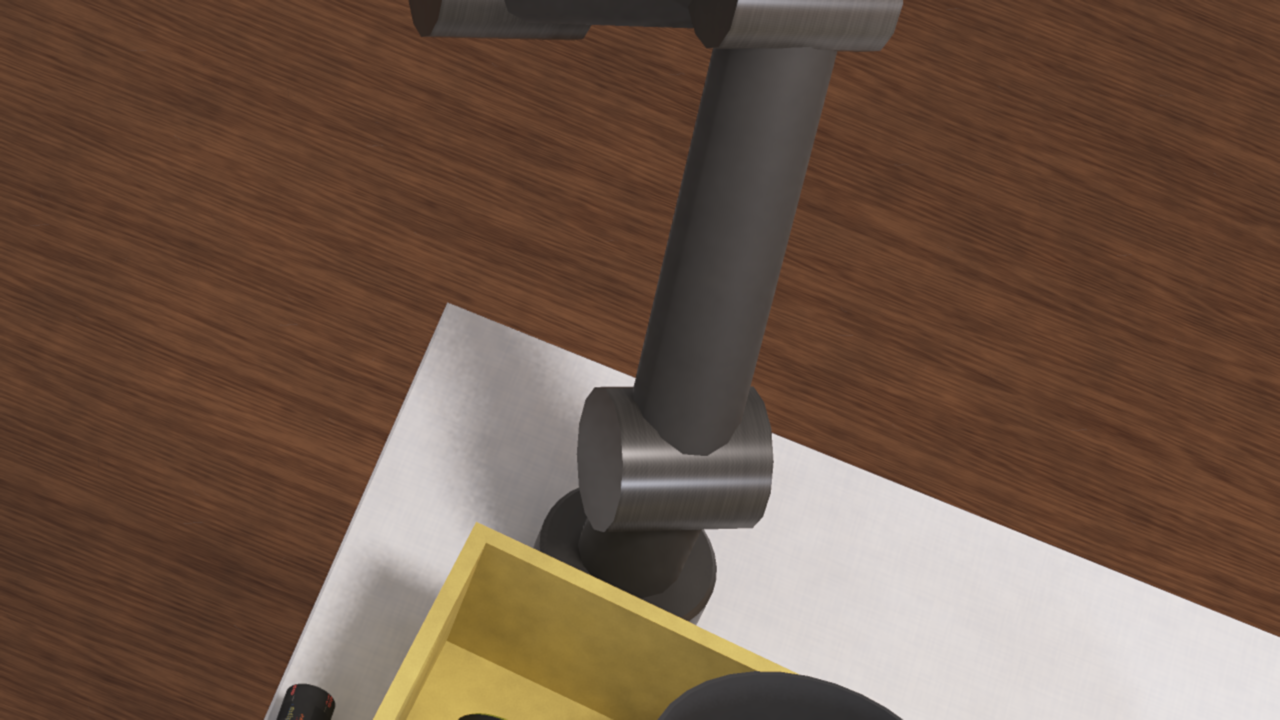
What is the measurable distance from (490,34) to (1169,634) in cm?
66.9

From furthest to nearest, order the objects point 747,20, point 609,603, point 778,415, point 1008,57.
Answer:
point 1008,57 > point 778,415 > point 609,603 > point 747,20

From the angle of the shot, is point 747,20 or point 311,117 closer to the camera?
point 747,20

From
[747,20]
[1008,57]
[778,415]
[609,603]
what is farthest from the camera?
[1008,57]

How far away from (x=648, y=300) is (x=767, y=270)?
1561 mm

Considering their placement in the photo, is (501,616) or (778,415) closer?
(501,616)

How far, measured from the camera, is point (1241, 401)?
3.795 m

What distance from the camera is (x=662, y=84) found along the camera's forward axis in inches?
151.87

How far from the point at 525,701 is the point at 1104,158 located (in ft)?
6.199

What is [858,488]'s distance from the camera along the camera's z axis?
2.430 metres

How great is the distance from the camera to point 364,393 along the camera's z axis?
11.431 feet

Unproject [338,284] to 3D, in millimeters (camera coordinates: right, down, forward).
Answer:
(-314, -79, 3561)

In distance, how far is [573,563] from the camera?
2.282 metres

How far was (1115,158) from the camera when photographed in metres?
3.976

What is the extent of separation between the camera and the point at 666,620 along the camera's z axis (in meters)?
2.168

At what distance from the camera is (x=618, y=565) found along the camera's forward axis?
7.399 feet

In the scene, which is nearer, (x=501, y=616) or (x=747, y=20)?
(x=747, y=20)

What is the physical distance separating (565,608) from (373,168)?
1.545 m

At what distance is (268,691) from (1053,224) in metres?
1.145

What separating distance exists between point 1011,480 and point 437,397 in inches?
53.97

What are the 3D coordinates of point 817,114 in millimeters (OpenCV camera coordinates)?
(106, -147, 2047)

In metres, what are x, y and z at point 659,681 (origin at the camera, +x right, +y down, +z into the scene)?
(0.013, 0.208, 2.207)

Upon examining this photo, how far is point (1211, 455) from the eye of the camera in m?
3.735
